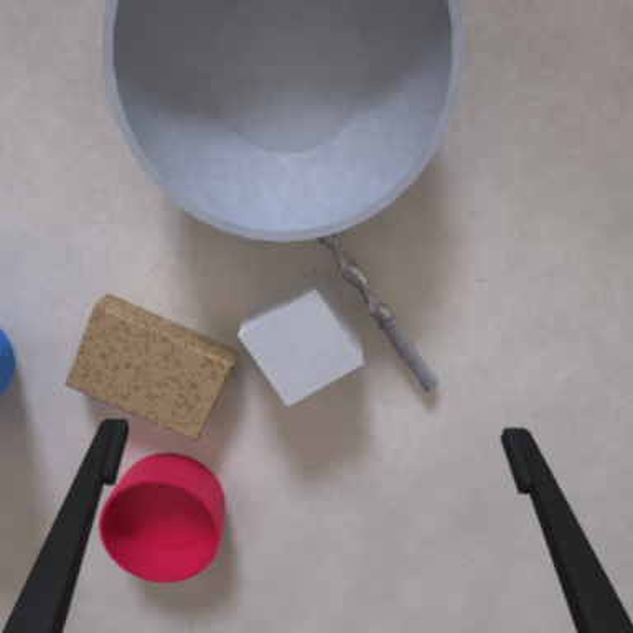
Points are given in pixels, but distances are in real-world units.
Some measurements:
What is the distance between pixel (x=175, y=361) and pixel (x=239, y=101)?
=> 9.0 cm.
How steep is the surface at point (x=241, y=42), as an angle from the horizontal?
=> 1°.
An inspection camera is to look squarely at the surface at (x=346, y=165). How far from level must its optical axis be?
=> 39°.
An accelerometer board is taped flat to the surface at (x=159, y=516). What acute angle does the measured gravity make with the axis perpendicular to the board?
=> 0°.
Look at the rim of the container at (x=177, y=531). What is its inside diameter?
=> 4.3 cm.
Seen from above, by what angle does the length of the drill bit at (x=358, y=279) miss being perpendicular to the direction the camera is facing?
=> 55°.
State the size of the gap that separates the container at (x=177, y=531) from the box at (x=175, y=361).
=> 1.5 cm.
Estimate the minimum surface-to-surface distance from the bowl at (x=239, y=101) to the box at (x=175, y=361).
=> 5.1 cm.
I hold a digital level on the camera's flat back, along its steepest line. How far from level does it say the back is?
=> 17°.
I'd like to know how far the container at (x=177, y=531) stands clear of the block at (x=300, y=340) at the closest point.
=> 5.2 cm.
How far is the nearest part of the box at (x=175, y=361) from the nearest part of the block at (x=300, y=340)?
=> 1.2 cm.
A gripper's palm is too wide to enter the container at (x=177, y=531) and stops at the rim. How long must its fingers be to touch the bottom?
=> 1.6 cm.
